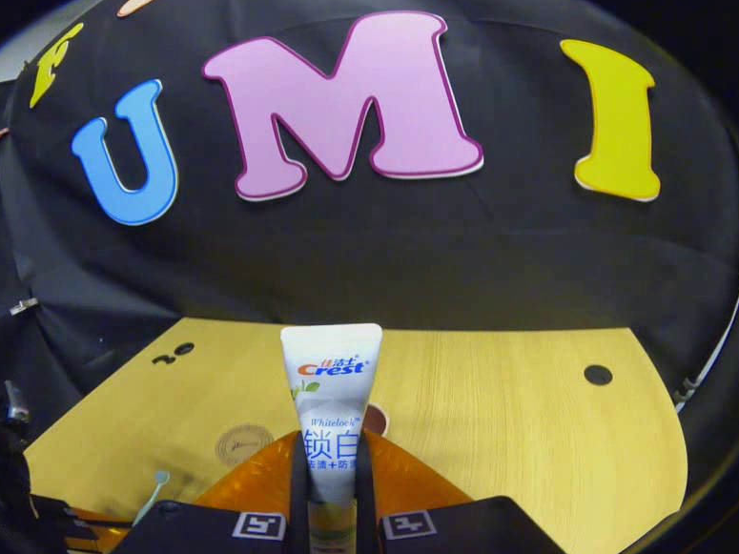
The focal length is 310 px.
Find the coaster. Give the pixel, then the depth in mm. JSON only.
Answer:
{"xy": [243, 442], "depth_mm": 348}

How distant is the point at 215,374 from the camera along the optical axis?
510 millimetres

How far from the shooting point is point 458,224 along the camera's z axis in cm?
43.0

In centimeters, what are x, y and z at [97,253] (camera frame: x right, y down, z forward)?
(-71.7, -9.0, 58.1)

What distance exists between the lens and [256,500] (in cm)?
6.6

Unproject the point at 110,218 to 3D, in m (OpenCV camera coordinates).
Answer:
(-0.580, -0.167, 0.503)

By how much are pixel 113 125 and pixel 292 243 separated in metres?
0.471

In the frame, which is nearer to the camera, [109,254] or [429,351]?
[429,351]

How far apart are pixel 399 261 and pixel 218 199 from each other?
32.3 centimetres

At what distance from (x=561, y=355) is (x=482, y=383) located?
0.159 metres

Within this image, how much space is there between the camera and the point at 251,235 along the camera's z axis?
1.642ft

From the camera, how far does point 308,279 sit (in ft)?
1.789

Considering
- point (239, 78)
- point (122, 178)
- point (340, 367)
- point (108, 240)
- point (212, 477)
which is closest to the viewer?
point (340, 367)

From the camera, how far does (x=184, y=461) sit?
1.006 feet

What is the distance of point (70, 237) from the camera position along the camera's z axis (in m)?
0.552

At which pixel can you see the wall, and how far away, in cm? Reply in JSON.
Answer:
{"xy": [383, 259], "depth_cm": 49.1}

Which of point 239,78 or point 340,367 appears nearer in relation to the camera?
point 340,367

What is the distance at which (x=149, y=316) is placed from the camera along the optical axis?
0.698 m

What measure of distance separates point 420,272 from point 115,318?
0.842 metres
